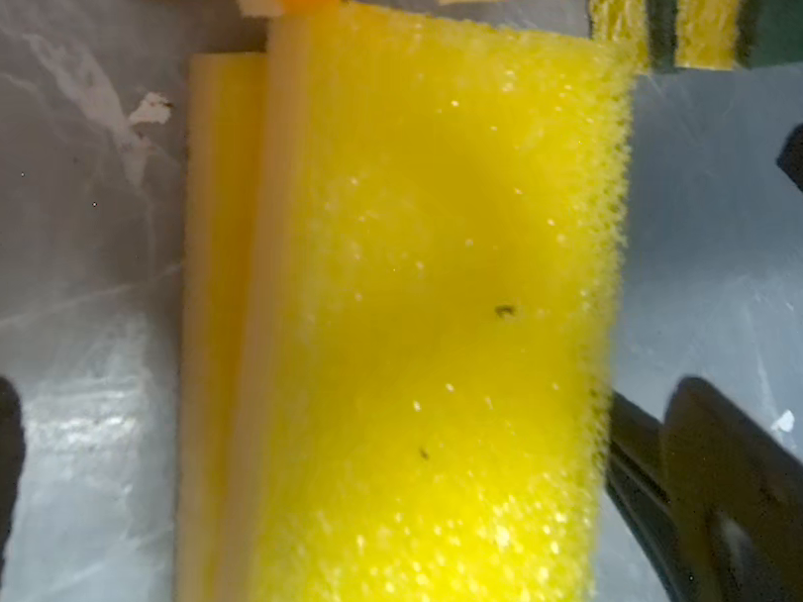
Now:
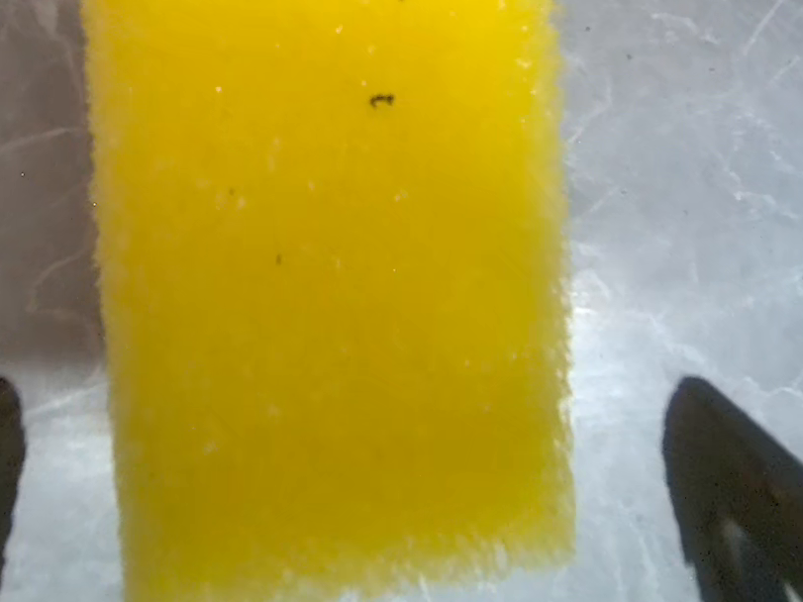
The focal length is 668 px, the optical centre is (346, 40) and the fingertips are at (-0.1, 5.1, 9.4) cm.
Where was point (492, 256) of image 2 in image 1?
[566, 447]
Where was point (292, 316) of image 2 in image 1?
[425, 505]
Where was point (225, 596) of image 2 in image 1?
out of view
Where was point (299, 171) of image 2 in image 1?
[439, 365]
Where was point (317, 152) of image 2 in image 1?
[454, 350]
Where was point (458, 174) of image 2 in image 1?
[547, 376]
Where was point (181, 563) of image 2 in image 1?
out of view
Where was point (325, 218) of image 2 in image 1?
[457, 416]
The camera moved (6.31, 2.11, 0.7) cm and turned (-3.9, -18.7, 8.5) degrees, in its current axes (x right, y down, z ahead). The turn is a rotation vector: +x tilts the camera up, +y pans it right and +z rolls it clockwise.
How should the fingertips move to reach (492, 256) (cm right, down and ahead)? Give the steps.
Match in image 1: (566, 447)
Lens distortion: small
Without the rotation = (566, 447) rotated by (3.9, 18.7, -8.5) degrees = (901, 401)
Shift in x = 901 - 492 = 409 px
Pixels from centre = 901 - 346 = 555 px
Depth = (focal length × move right - pixels from centre × move ahead) / shift = (668 × 6.31 - 555 × 0.7) / 409 = (4215.08 - 388.5) / 409 = 3826.58 / 409 = 9.4 cm
Right of the camera ≈ 2.0 cm
Down from the camera ≈ 2.8 cm
From the fingertips = (right, down, depth) - fingertips = (2.0, 2.8, 9.4) - (-0.1, 5.1, 9.4) = (2.1, -2.3, 0.0) cm
Between the fingers? no
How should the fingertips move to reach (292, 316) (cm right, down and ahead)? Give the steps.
Match in image 1: (425, 505)
Lens distortion: small
Without the rotation = (425, 505) rotated by (3.9, 18.7, -8.5) degrees = (727, 454)
Shift in x = 727 - 292 = 435 px
Pixels from centre = 727 - 346 = 381 px
Depth = (focal length × move right - pixels from centre × move ahead) / shift = (668 × 6.31 - 381 × 0.7) / 435 = (4215.08 - 266.7) / 435 = 3948.38 / 435 = 9.1 cm
Right of the camera ≈ -0.7 cm
Down from the camera ≈ 3.5 cm
From the fingertips = (right, down, depth) - fingertips = (-0.7, 3.5, 9.1) - (-0.1, 5.1, 9.4) = (-0.6, -1.6, -0.3) cm
Between the fingers? maybe
